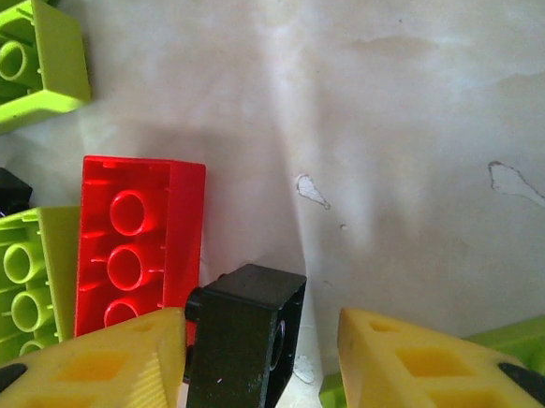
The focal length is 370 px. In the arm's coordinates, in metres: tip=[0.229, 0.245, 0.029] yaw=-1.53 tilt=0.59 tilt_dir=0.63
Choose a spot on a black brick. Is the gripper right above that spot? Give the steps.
Black brick: pixel (242, 310)
Where the gripper would land: (262, 326)
Offset right in the image ≈ -0.002 m
Offset up in the image ≈ 0.007 m
Image right, in the arm's axes = (cos(yaw), sin(yaw)) = (cos(-1.53), sin(-1.53)) = (0.041, -0.999)
Image up, in the arm's axes = (-sin(yaw), cos(yaw)) = (0.999, 0.041)
Move = offset right × image right + offset up × image up = -0.002 × (0.041, -0.999) + 0.007 × (0.999, 0.041) = (0.007, 0.002) m
Target = tip + move = (0.229, 0.245) + (0.007, 0.002) = (0.236, 0.247) m
Length of the move = √(0.007² + 0.002²) = 0.007 m
Lined up (within 0.02 m)? 0.007 < 0.02, so yes
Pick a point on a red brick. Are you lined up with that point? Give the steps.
Red brick: pixel (133, 240)
Where the gripper would land: (262, 326)
Offset right in the image ≈ -0.043 m
Offset up in the image ≈ 0.021 m
Image right, in the arm's axes = (cos(yaw), sin(yaw)) = (cos(-1.53), sin(-1.53)) = (0.041, -0.999)
Image up, in the arm's axes = (-sin(yaw), cos(yaw)) = (0.999, 0.041)
Move = offset right × image right + offset up × image up = -0.043 × (0.041, -0.999) + 0.021 × (0.999, 0.041) = (0.019, 0.044) m
Target = tip + move = (0.229, 0.245) + (0.019, 0.044) = (0.248, 0.289) m
Length of the move = √(0.019² + 0.044²) = 0.048 m
Lined up (within 0.02 m)? 0.048 ≥ 0.02, so no
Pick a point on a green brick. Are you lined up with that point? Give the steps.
Green brick: pixel (22, 277)
Where the gripper would land: (262, 326)
Offset right in the image ≈ -0.084 m
Offset up in the image ≈ 0.007 m
Image right, in the arm's axes = (cos(yaw), sin(yaw)) = (cos(-1.53), sin(-1.53)) = (0.041, -0.999)
Image up, in the arm's axes = (-sin(yaw), cos(yaw)) = (0.999, 0.041)
Move = offset right × image right + offset up × image up = -0.084 × (0.041, -0.999) + 0.007 × (0.999, 0.041) = (0.004, 0.084) m
Target = tip + move = (0.229, 0.245) + (0.004, 0.084) = (0.233, 0.329) m
Length of the move = √(0.004² + 0.084²) = 0.084 m
Lined up (within 0.02 m)? 0.084 ≥ 0.02, so no
